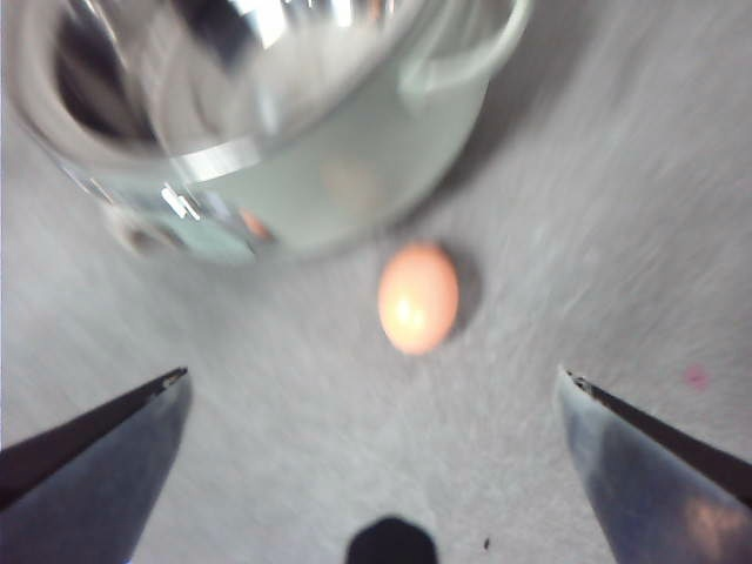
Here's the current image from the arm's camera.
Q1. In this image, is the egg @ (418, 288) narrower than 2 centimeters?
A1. no

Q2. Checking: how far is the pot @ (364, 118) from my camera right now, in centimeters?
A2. About 21.9 centimeters.

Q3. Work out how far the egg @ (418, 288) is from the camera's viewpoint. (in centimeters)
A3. Roughly 27.4 centimeters from the viewpoint.

